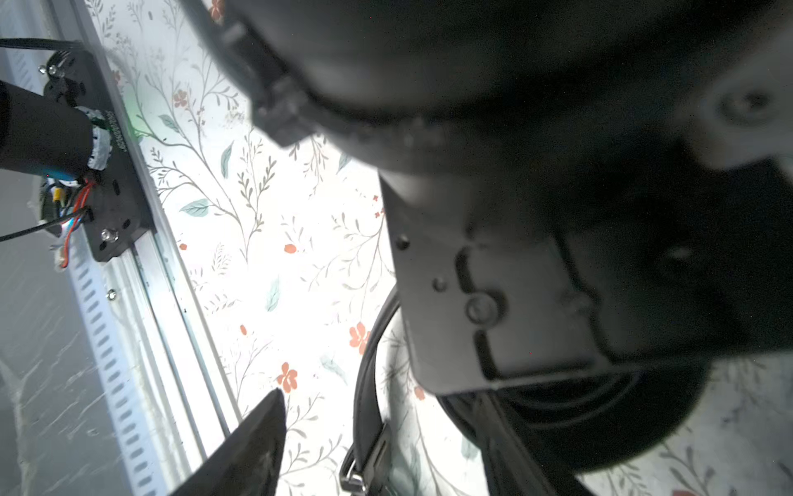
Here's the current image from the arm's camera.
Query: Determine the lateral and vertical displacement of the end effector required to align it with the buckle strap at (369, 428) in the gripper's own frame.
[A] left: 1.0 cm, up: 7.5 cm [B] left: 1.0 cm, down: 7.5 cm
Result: [B] left: 1.0 cm, down: 7.5 cm
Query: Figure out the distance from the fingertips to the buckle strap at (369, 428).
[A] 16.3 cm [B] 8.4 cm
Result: [B] 8.4 cm
